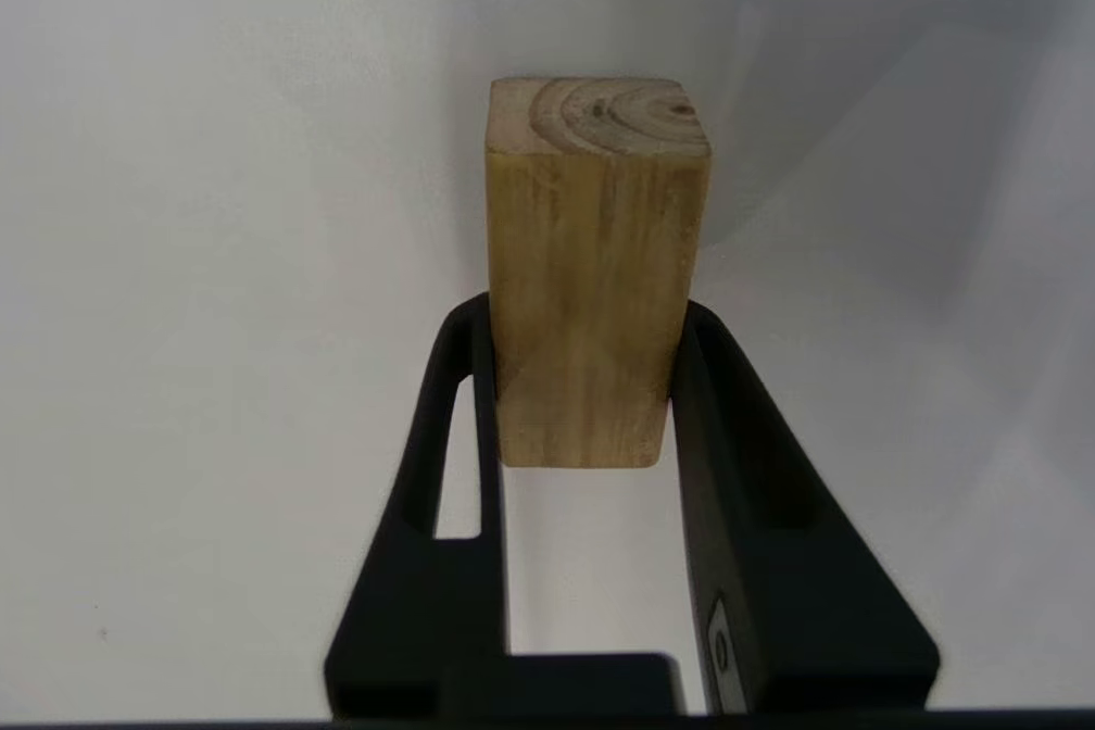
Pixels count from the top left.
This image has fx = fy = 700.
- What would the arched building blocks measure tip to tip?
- Roughly 2.5 inches at its longest.
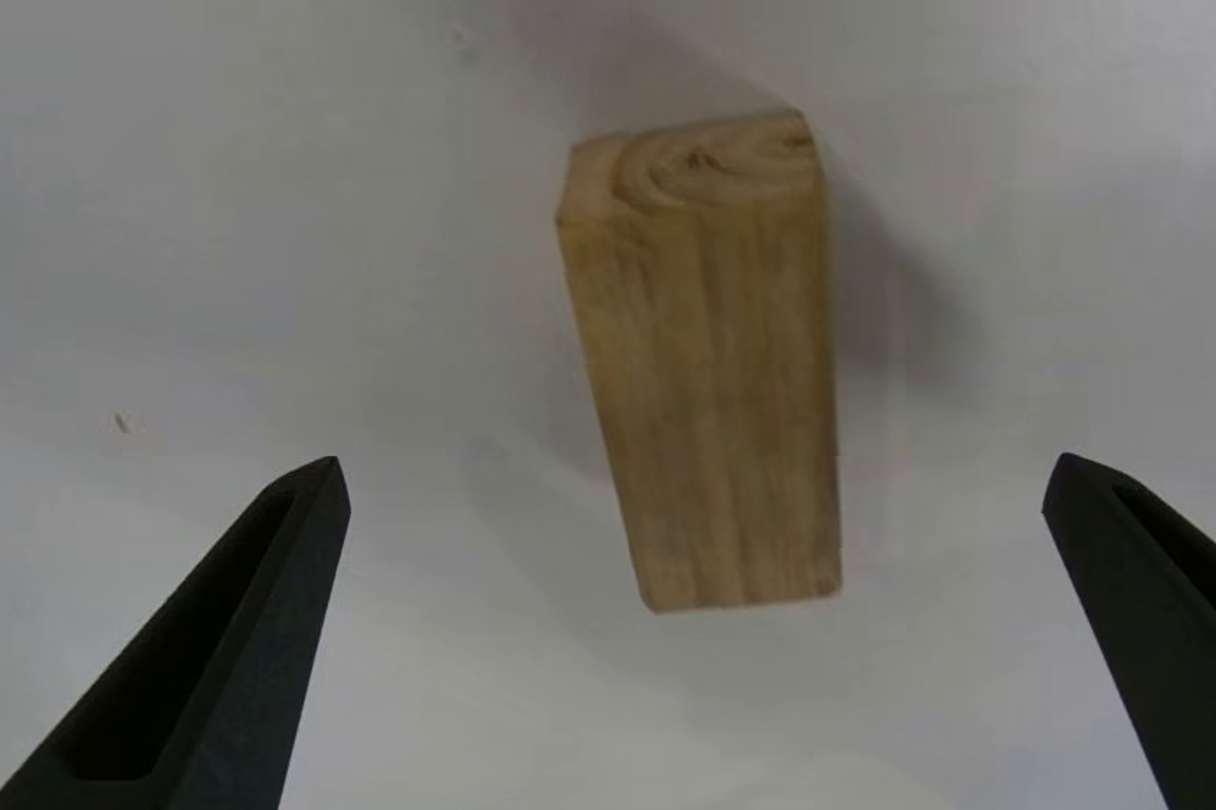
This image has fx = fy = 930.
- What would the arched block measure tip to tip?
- Roughly 2.5 inches at its longest.
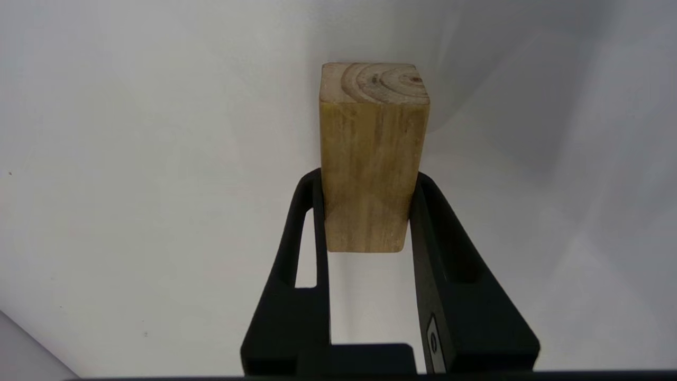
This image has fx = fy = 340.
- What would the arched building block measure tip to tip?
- Roughly 2.5 inches at its longest.
